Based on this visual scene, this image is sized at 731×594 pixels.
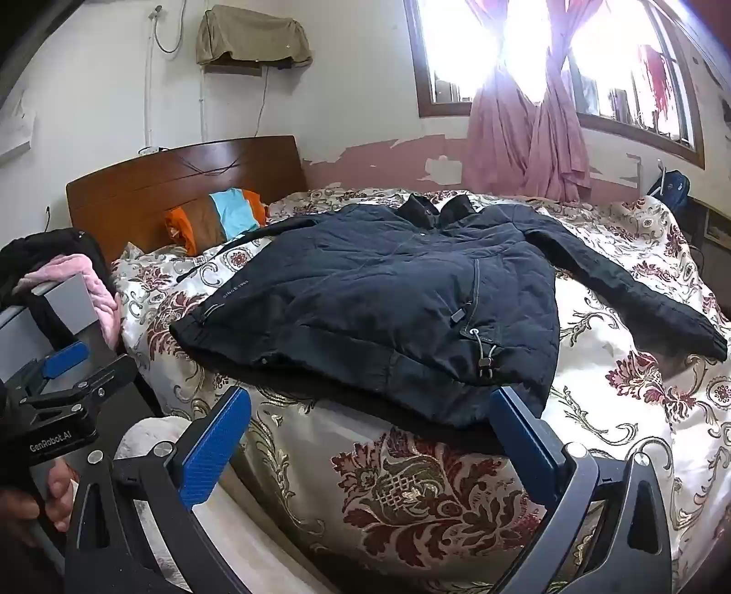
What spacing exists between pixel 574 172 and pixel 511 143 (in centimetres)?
37.6

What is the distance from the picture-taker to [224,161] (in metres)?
1.268

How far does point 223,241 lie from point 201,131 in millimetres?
771

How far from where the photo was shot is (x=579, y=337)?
0.859 ft

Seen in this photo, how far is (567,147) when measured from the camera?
3.161 ft

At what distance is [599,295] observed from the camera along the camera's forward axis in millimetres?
314

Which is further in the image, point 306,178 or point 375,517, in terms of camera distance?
point 306,178

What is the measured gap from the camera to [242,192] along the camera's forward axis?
1.288 meters

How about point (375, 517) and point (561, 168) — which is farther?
point (561, 168)

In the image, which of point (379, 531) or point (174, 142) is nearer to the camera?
point (379, 531)

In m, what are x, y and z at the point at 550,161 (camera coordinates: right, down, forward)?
(0.926, -0.745, 1.035)

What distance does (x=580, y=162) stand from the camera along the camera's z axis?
3.226 feet

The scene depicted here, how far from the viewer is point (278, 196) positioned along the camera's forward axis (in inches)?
65.91

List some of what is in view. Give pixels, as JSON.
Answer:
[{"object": "drawcord toggle", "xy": [486, 354]}]

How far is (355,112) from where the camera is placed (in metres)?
1.463

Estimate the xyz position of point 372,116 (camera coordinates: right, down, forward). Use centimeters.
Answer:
(3.8, -119.6, 143.3)

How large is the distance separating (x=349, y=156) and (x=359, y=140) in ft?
0.454

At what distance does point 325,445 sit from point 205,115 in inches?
69.65
